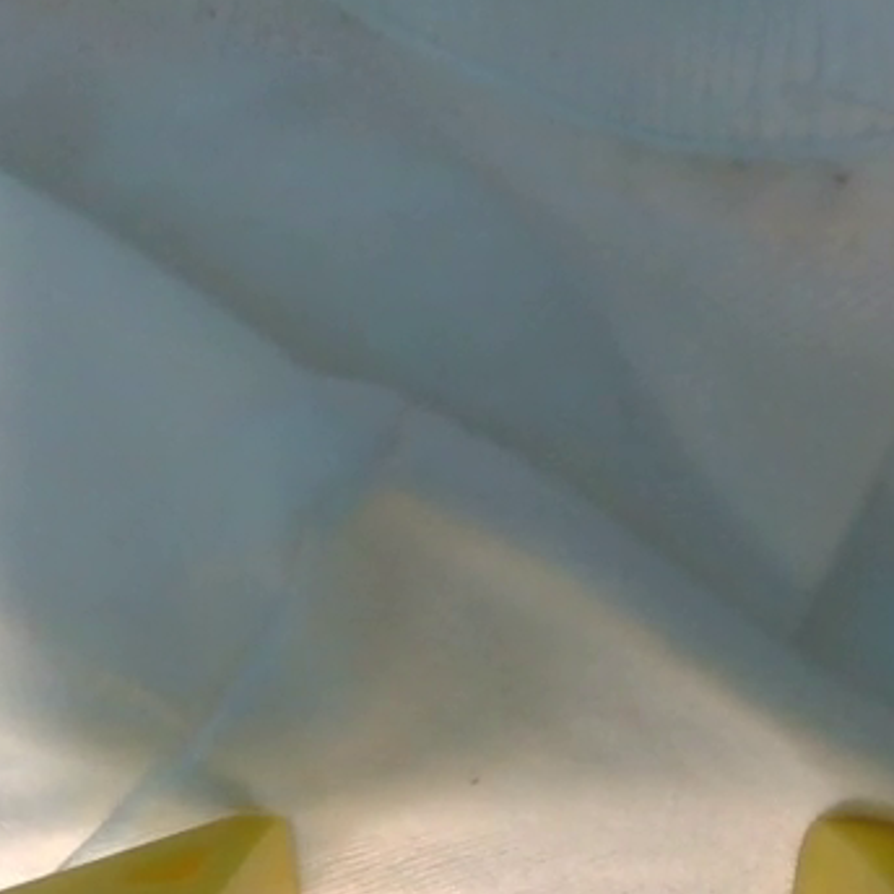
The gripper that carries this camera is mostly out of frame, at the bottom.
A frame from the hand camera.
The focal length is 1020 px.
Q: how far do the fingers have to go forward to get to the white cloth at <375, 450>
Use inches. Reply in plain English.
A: The gripper's remaining advance to be level with the white cloth at <375, 450> is 0.2 in.
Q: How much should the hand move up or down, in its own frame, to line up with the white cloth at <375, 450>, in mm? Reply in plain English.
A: The up/down offset of the white cloth at <375, 450> from the tool axis, in the end effector's frame, is 39 mm up.
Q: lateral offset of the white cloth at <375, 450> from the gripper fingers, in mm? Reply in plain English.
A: The horizontal offset in the image from the tool tip to the white cloth at <375, 450> is 14 mm left.
